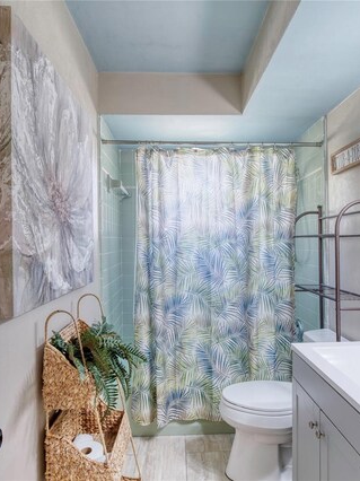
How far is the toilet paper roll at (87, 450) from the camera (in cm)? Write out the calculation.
Edges: (75, 448), (102, 448)
Real size ~ 9.3 cm
Size in the image = 102 - 75 = 27 px
Focal length ~ 330 px
Distance from the camera = focal length * real size / size in the image = 330 * 9.3 / 27 = 113.7 cm
